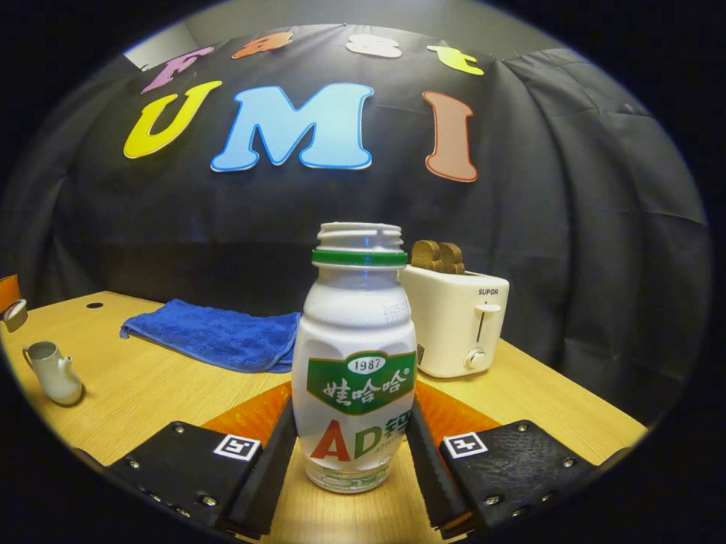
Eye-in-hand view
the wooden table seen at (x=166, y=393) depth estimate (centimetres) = 16.9
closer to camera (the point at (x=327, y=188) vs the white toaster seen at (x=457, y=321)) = white toaster seen at (x=457, y=321)
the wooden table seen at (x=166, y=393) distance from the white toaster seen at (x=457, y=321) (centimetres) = 36.4
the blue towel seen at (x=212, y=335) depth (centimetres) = 30.6
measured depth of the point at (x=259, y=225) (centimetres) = 43.2
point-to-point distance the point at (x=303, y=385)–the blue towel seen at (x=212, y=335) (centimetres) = 31.1
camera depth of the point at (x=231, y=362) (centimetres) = 26.9
